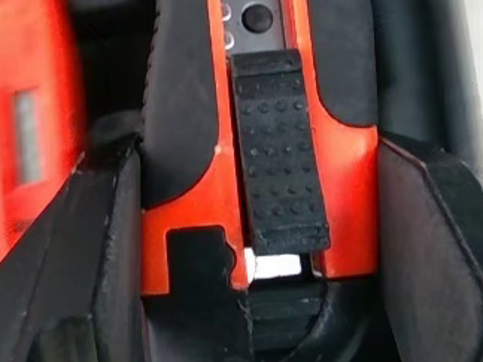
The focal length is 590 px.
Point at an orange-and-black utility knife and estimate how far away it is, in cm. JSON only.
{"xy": [260, 112], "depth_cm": 9.7}
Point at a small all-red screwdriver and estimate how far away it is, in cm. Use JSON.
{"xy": [32, 122], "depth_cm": 10.1}
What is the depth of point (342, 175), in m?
0.10
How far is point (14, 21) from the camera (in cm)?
10.5
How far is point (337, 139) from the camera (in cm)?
9.7
